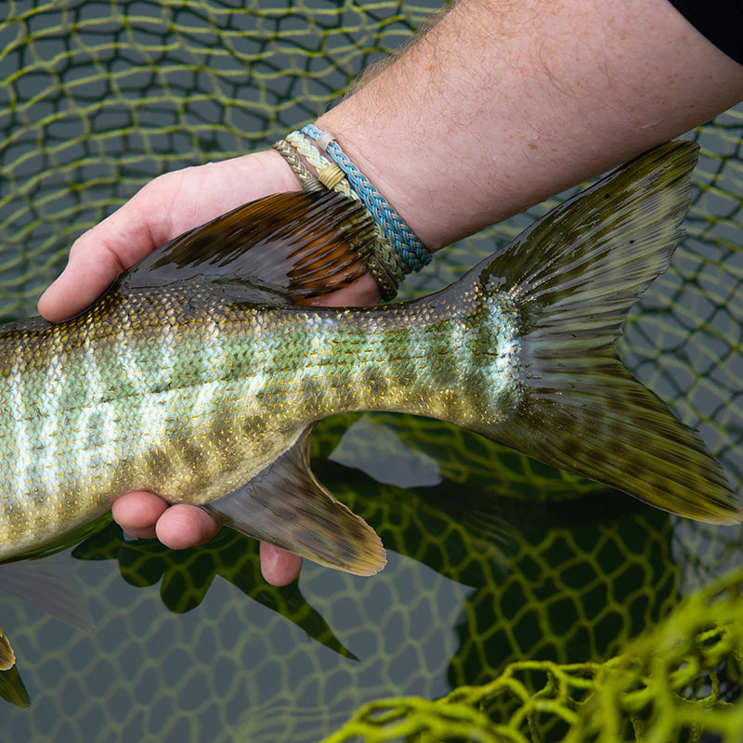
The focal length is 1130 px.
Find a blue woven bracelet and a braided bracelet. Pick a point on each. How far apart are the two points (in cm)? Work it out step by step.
Blue woven bracelet: at (374, 203), depth: about 42.2 cm
Braided bracelet: at (337, 181), depth: about 42.2 cm
Gap across the image: about 1.6 cm
Depth gap = 42.2 - 42.2 = 0.0 cm
Total distance = sqrt(gap across the image^2 + depth gap^2) = sqrt(1.6^2 + 0.0^2) = 1.6 cm
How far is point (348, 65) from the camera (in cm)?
48.4
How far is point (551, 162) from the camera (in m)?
0.393
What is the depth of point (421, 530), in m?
0.443
